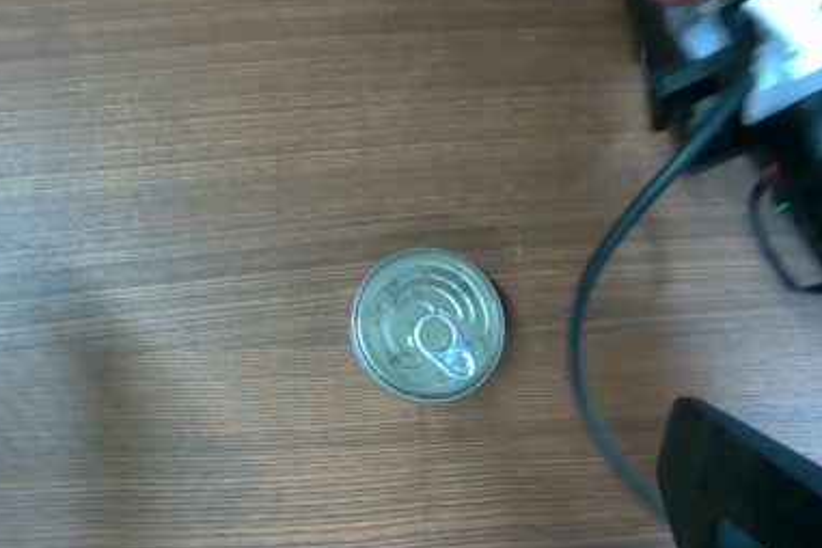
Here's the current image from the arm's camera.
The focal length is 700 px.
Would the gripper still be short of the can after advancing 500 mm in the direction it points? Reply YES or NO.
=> NO
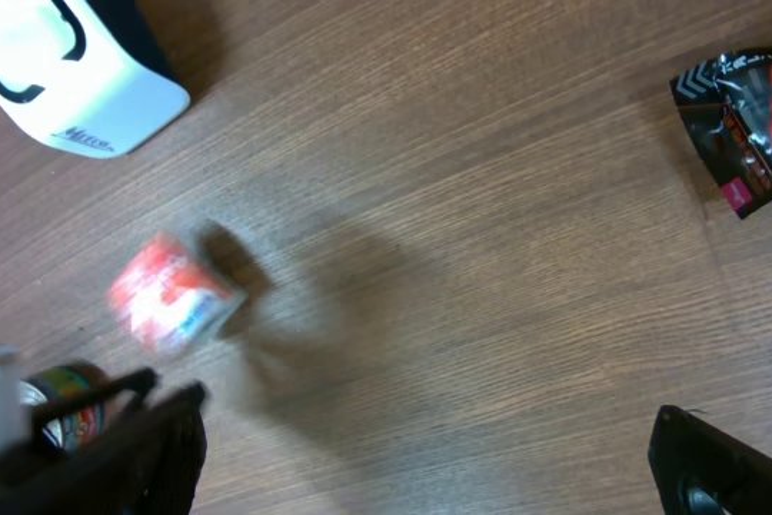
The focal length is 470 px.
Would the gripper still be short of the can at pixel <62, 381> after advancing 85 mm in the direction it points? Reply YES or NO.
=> YES
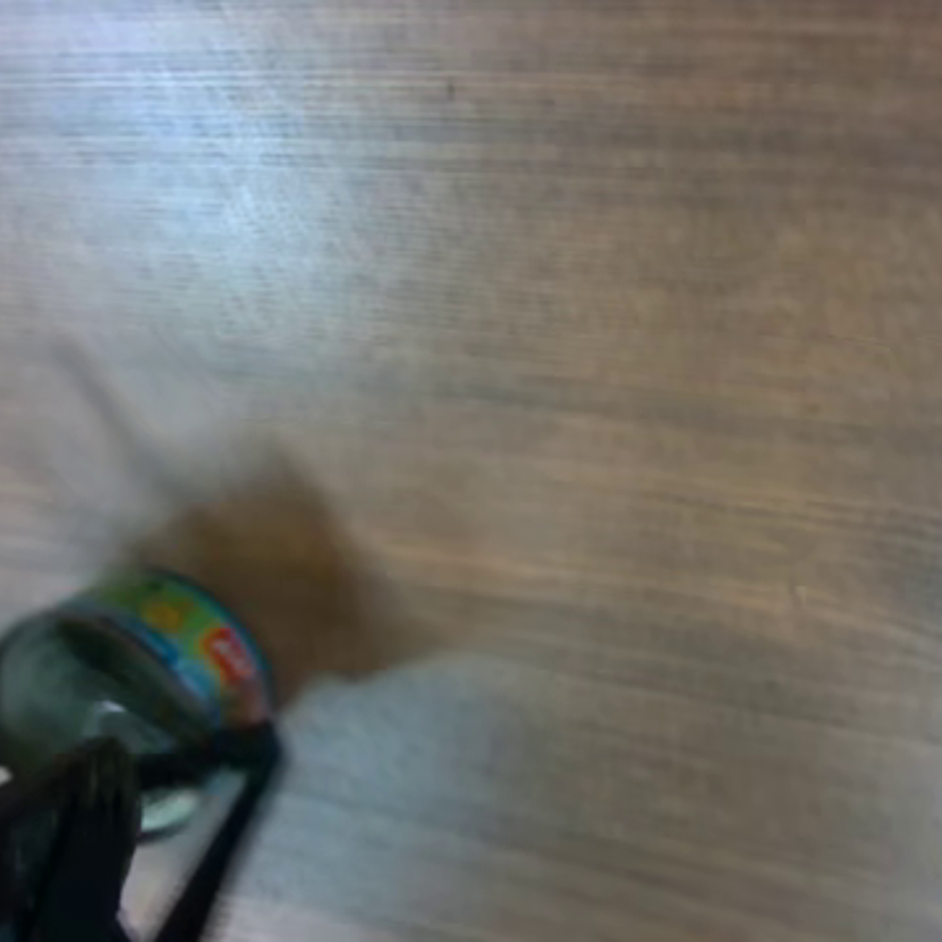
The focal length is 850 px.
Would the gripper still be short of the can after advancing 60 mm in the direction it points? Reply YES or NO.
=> YES
